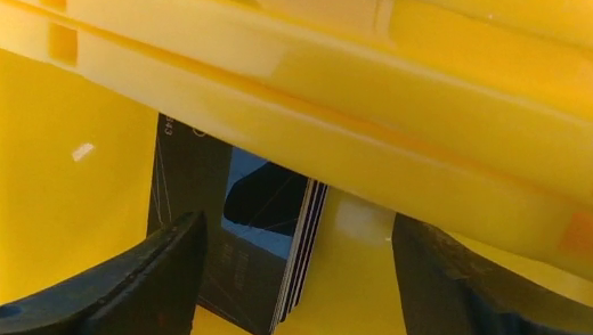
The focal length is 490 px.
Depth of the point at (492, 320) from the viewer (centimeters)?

7.4 centimeters.

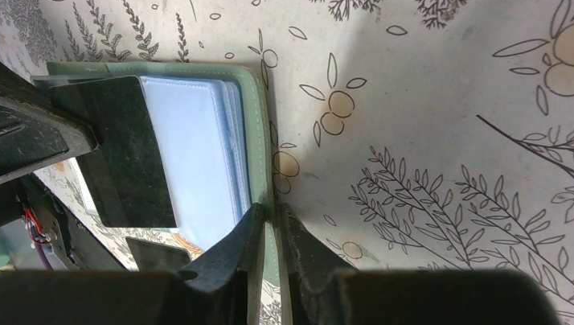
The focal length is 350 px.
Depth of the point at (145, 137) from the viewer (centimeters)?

17.4 centimeters.

